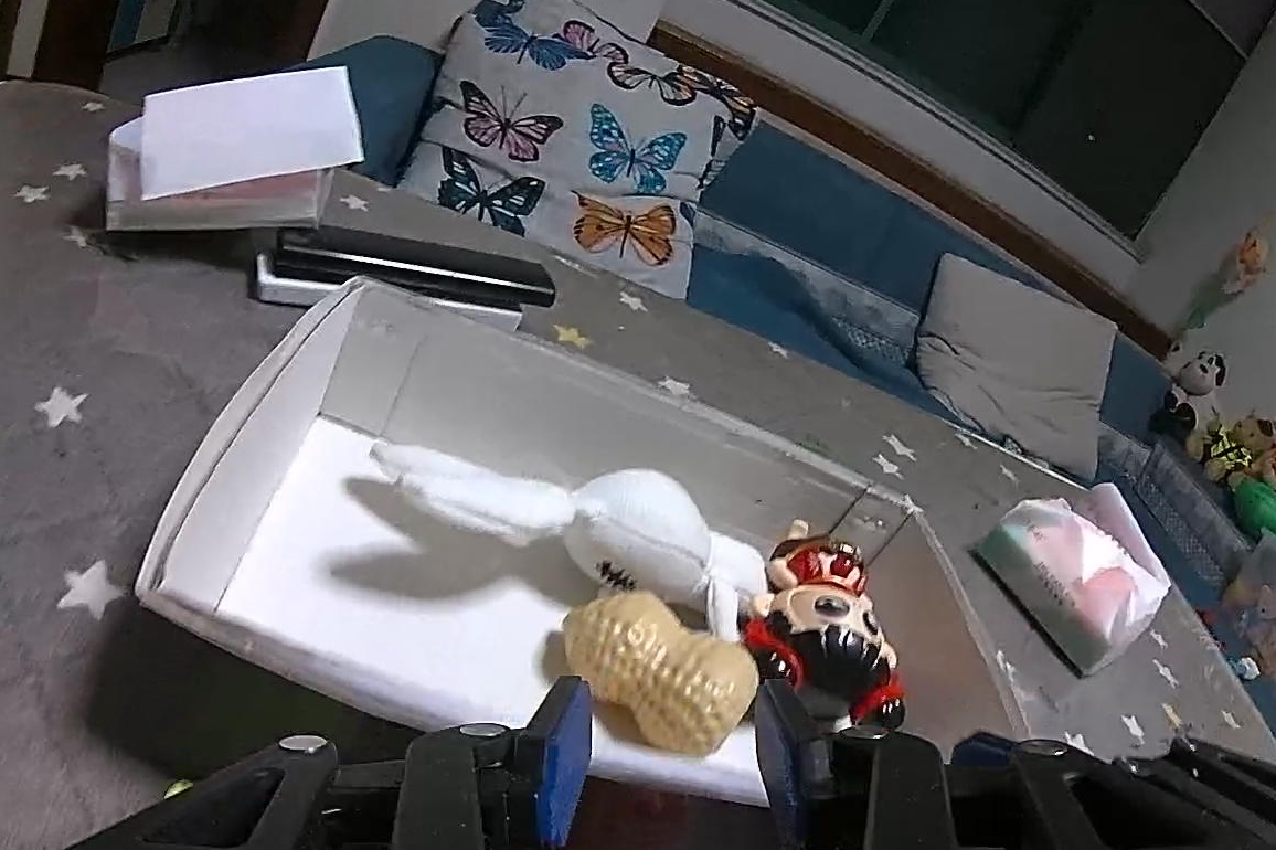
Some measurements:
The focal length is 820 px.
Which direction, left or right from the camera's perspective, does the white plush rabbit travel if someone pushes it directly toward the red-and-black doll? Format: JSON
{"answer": "right"}
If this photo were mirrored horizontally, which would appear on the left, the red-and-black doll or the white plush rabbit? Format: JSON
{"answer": "the red-and-black doll"}
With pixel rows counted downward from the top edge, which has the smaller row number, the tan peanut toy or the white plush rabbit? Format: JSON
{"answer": "the white plush rabbit"}
